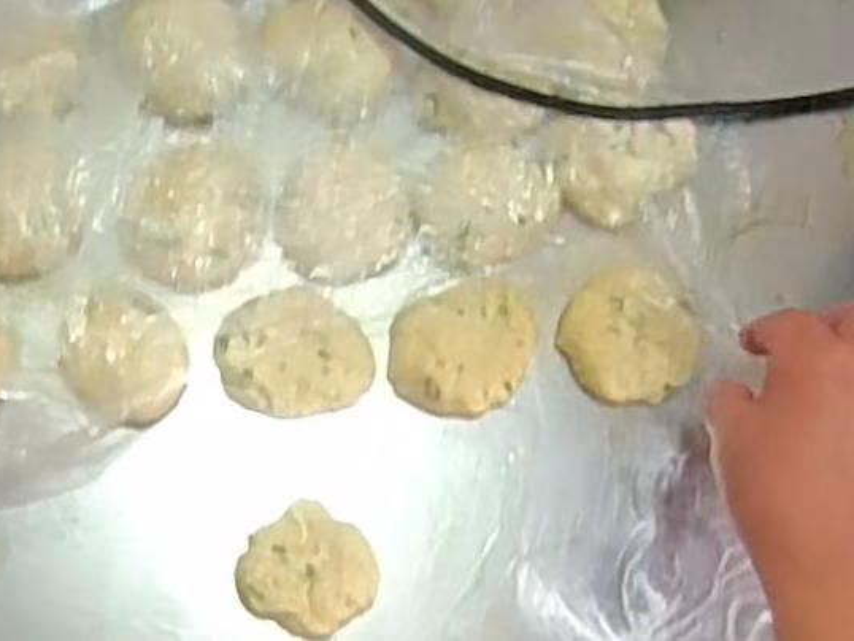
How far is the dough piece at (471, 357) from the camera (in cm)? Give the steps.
Opposite edges: (389, 347), (535, 347)
Actual size ≈ 7.2 cm
Apparent size = 535 − 389 = 146 px
Focal length ≈ 1100 px
Distance = focal length × actual size ÷ apparent size = 1100 × 7.2 ÷ 146 = 54.2 cm
